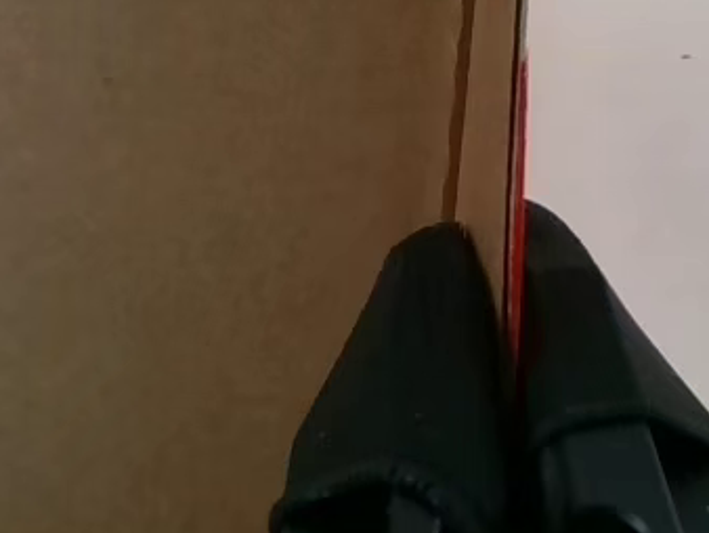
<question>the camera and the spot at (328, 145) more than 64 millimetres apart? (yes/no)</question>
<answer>Yes</answer>
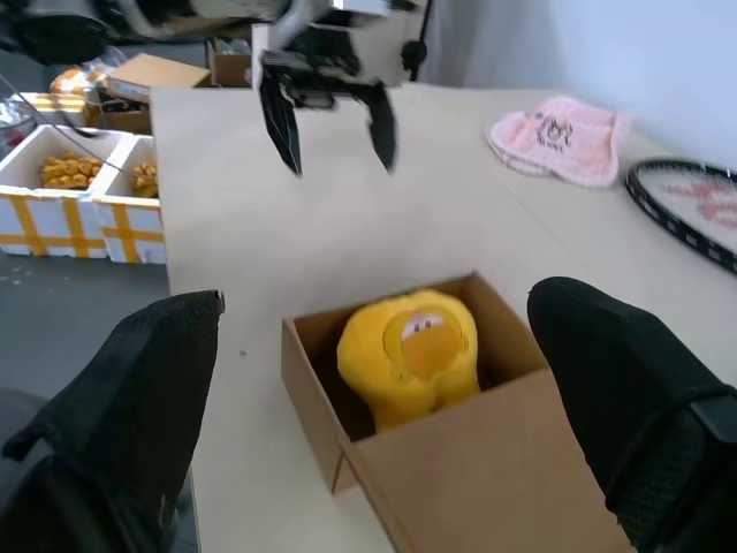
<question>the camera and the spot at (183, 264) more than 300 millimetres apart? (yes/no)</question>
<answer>Yes</answer>
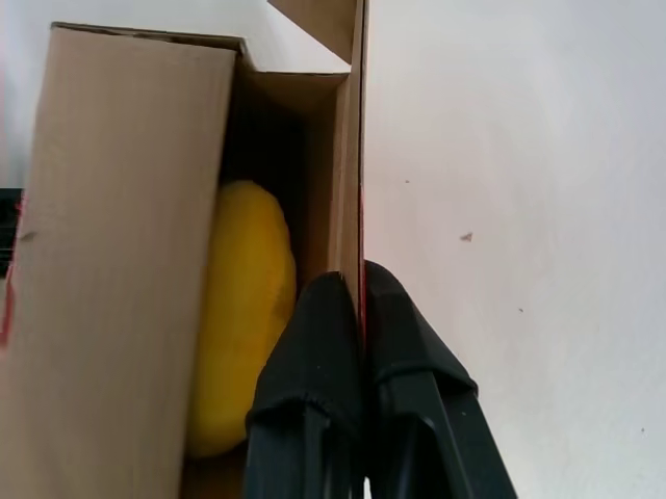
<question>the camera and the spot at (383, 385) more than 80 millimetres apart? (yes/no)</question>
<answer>No</answer>
